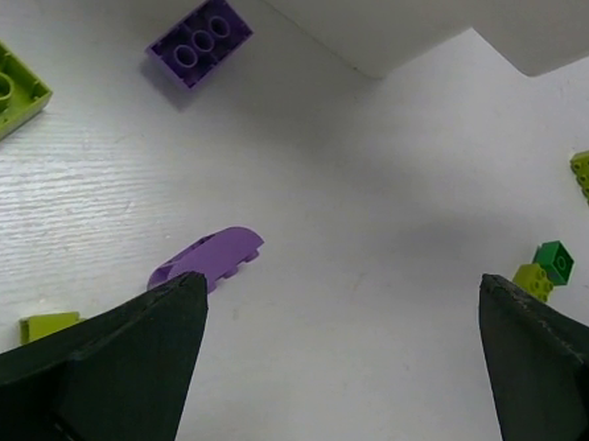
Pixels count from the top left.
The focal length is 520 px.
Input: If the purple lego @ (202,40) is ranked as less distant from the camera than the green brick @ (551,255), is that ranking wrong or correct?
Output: correct
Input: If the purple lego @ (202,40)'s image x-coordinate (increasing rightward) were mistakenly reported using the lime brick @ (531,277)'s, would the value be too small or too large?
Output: too large
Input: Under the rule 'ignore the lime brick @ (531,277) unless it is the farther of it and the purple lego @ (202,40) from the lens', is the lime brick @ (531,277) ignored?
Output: no
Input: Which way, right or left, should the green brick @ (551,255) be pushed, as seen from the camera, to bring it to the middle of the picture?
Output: left
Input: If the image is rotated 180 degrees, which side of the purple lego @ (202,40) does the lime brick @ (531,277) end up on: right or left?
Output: left
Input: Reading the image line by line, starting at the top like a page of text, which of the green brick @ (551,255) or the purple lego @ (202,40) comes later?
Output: the green brick
